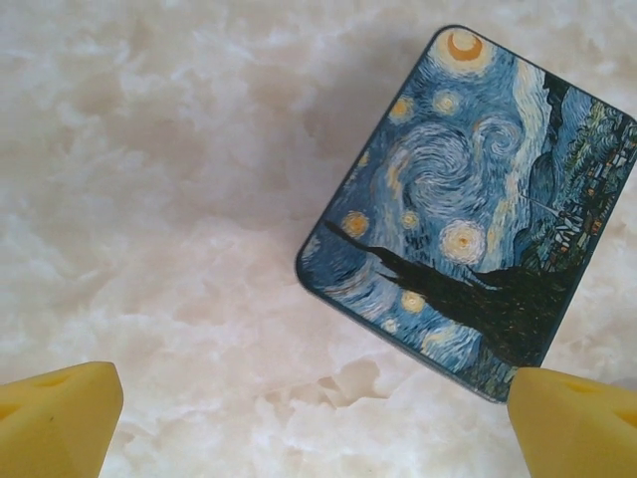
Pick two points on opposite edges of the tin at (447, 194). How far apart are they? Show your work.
Actual size ~ 12.7 cm
Opposite edges: (364, 148), (583, 271)
Apparent size = sqrt((583 - 364)**2 + (271 - 148)**2) = 251 px
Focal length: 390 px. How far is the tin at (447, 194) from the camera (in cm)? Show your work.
Depth = focal length * actual size / apparent size = 390 * 12.7 / 251 = 19.7 cm
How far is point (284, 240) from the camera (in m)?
0.27
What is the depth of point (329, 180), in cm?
28.1
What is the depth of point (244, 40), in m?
0.30
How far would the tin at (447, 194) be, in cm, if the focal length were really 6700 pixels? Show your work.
Depth = focal length * actual size / apparent size = 6700 * 12.7 / 251 = 339.0 cm
